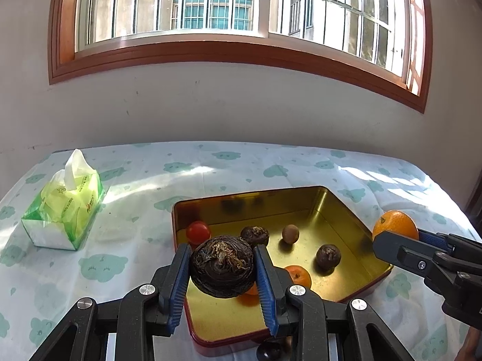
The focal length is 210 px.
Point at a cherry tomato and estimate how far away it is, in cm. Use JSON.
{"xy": [198, 232], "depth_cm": 25.5}
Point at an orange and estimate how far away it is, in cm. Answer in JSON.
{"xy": [395, 221], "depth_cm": 10.4}
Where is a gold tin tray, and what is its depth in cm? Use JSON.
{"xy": [217, 322], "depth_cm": 18.2}
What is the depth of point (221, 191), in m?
0.375
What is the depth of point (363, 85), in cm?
54.5
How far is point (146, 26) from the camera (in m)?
0.614
